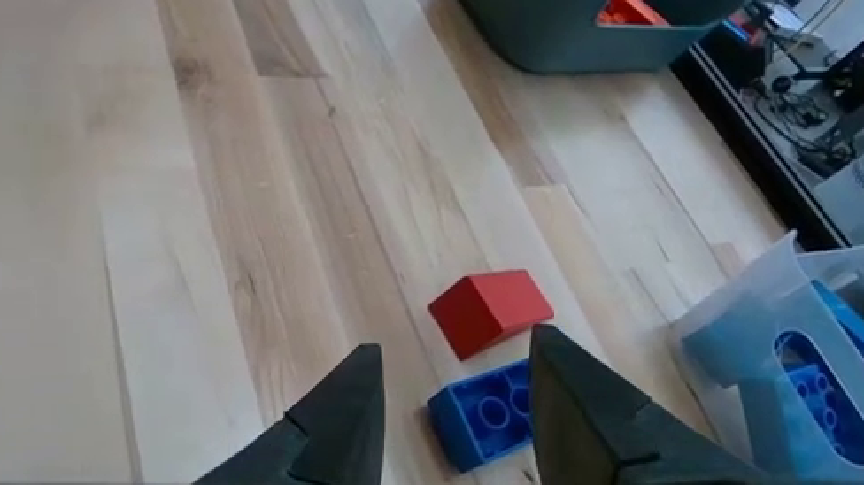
The red block at <489, 307> measures 3.0 centimeters across.
The photo places the teal bin at <533, 2> at a depth of 35.4 centimeters.
The camera sees the red block at <489, 307> at a depth of 24.6 centimeters.
